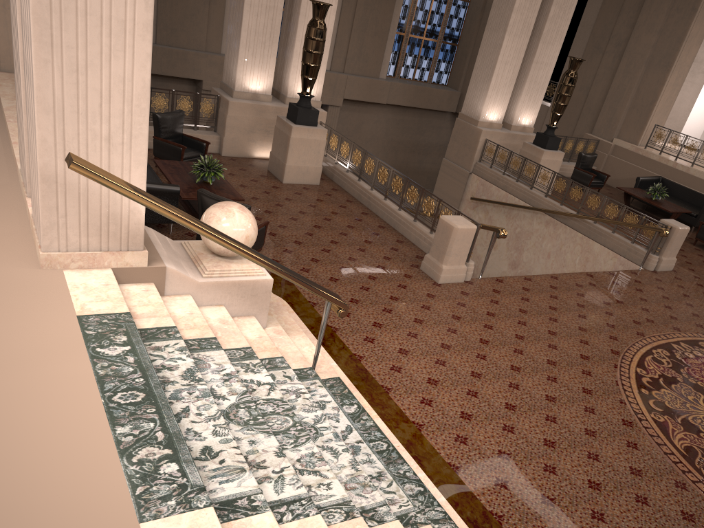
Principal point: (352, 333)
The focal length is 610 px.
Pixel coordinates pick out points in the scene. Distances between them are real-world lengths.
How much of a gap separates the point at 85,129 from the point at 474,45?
1922cm

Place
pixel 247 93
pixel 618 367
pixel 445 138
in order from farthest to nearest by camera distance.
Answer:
pixel 445 138, pixel 247 93, pixel 618 367

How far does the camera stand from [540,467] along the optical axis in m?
5.18

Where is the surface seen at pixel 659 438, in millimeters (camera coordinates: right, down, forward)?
(3035, 1040, 5974)

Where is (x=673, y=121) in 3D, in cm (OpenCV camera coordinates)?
(1082, -714, 2038)

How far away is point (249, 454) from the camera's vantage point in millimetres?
3556

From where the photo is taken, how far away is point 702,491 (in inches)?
212

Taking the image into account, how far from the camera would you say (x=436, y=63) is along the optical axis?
20.8m

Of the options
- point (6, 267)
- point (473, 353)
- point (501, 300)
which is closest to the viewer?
point (6, 267)

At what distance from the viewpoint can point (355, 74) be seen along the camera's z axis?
1888cm

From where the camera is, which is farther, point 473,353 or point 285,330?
point 473,353

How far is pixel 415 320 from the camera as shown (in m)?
7.01

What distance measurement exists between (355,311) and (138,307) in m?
2.94

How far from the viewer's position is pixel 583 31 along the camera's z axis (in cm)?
1678

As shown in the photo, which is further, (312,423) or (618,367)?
(618,367)

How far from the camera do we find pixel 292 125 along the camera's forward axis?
32.6 ft

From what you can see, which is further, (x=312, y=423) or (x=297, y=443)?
(x=312, y=423)

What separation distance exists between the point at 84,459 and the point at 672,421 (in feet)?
18.9

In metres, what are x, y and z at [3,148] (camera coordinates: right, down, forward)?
(-3.58, -1.89, 6.21)

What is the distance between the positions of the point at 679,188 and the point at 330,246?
33.7 feet

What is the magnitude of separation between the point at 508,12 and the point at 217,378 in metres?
11.8

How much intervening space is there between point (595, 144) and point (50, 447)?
16.6 meters

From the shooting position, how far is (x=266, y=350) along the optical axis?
4991 mm
